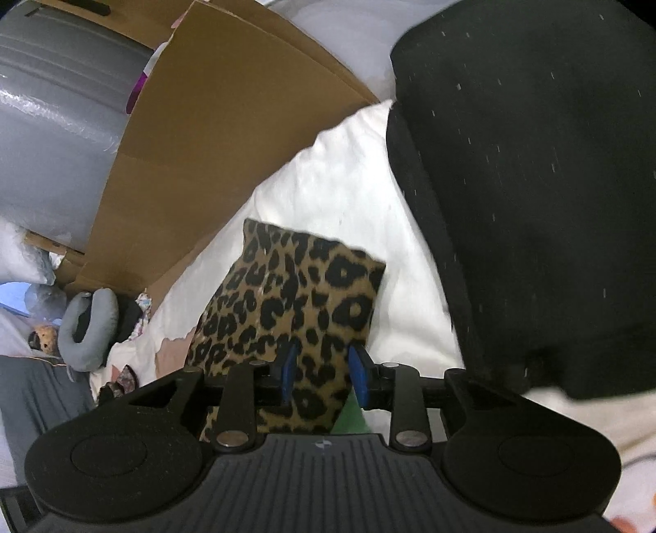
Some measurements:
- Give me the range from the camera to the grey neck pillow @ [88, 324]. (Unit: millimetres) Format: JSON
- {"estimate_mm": 663}
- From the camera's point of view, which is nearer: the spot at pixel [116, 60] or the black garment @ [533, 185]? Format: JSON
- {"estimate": "black garment @ [533, 185]"}
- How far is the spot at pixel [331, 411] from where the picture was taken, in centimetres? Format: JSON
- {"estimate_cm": 17.8}
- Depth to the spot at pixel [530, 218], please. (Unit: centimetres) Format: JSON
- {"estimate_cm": 11.6}
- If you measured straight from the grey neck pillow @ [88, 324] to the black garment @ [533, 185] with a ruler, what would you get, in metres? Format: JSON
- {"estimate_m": 0.954}
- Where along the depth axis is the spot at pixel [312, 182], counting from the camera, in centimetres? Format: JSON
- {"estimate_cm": 28.1}
